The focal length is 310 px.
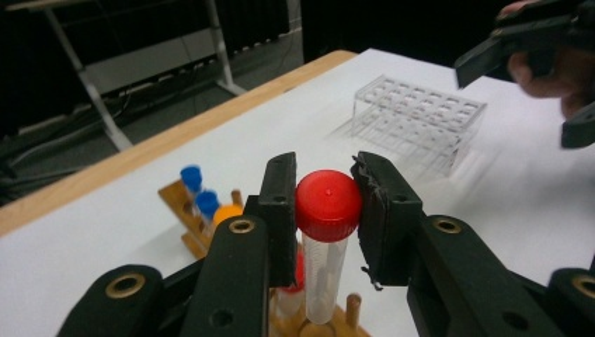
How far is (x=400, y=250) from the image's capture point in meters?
0.076

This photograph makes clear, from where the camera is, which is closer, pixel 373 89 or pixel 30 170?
pixel 373 89

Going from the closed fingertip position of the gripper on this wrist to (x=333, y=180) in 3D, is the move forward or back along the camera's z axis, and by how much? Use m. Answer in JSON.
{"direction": "back", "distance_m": 0.019}

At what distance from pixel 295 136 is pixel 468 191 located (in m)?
0.255

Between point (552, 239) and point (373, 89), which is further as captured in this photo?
point (373, 89)

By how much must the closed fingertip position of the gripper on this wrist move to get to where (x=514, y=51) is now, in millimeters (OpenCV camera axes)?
(162, -101, 125)

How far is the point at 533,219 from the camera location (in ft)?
1.099

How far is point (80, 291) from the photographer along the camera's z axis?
30.7cm

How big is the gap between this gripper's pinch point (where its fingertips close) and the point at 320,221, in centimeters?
2.8

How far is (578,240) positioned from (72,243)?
556 mm

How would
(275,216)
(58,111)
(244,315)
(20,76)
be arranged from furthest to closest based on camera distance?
(58,111), (20,76), (275,216), (244,315)

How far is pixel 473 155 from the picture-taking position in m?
0.425

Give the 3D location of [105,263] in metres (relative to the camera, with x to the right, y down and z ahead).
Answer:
(-0.210, 0.103, 0.331)

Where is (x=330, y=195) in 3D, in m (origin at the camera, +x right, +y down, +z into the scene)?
(0.010, 0.008, 0.090)

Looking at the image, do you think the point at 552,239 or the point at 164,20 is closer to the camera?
the point at 552,239

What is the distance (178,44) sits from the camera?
1.711 m

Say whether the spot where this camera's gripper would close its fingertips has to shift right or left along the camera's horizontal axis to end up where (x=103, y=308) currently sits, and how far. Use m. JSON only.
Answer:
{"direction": "left", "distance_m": 0.042}

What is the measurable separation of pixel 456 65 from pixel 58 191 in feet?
1.796

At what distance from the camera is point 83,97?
6.323 feet

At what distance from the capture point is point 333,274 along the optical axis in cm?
11.3

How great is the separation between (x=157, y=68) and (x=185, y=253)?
1662mm

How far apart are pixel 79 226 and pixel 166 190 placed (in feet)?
0.582

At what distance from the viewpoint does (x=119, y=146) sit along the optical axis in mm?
1569

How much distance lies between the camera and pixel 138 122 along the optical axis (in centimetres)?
180.5

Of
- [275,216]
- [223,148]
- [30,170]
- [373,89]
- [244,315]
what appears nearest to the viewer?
[244,315]

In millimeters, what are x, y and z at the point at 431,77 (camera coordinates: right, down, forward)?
(268, -183, 608)

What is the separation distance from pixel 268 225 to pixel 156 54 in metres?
1.875
